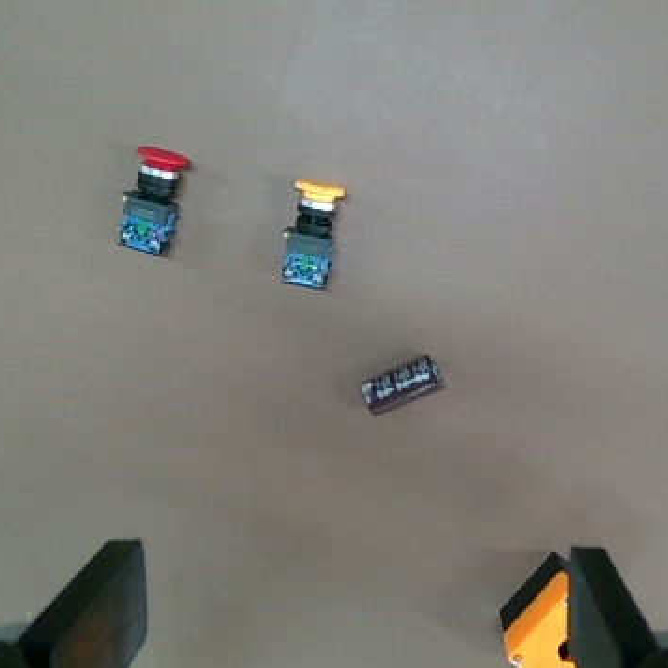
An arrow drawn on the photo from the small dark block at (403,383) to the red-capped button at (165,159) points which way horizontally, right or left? left
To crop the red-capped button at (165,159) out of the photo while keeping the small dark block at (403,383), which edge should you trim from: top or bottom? top
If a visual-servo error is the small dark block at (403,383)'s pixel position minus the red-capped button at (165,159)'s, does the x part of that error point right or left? right
